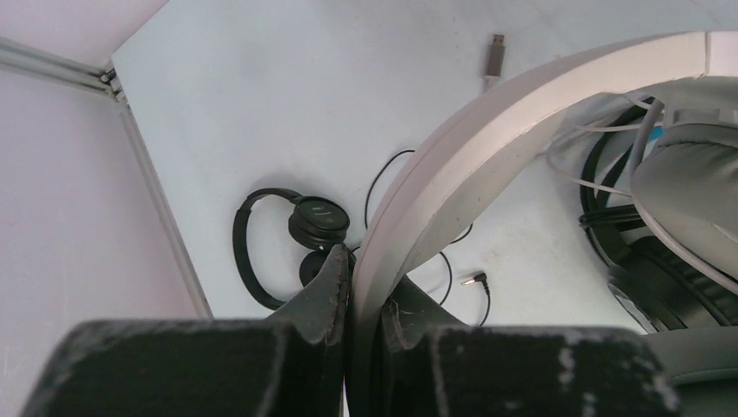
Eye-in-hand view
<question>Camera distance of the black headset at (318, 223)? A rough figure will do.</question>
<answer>42 cm, roughly.</answer>
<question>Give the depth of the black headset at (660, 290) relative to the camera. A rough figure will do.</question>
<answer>I'd say 28 cm.</answer>
